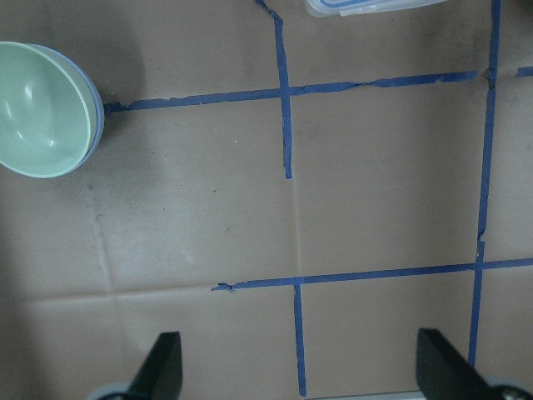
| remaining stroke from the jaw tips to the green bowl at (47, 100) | 28.7 cm. |
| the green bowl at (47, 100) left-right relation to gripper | Left. |
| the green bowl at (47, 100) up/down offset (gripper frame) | Up 14.4 cm. |
